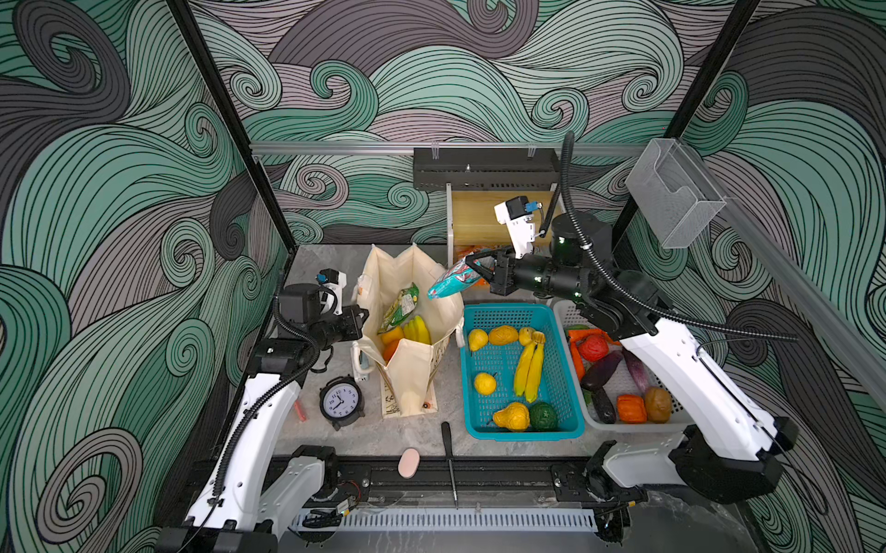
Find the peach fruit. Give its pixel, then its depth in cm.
(397, 333), 93.2 cm
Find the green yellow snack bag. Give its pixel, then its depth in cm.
(404, 304), 94.4 cm
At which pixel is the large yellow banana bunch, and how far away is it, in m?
(416, 329), 0.925 m
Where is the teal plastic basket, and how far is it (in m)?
(518, 383), 0.861 m
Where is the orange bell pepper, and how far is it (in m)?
(631, 409), 0.802 m
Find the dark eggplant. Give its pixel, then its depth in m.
(606, 411), 0.814 m
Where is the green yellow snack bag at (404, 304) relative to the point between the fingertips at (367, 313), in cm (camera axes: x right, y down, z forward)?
6.7, -0.2, 18.8
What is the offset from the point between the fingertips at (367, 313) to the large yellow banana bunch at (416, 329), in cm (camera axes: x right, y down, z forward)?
10.3, 6.6, 16.9
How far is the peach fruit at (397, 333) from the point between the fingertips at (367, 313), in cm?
19.9
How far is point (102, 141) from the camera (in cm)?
56.9
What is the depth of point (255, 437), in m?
0.430
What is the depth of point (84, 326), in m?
0.537
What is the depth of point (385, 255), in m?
0.818
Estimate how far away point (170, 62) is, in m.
0.712
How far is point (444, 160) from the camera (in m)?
0.973
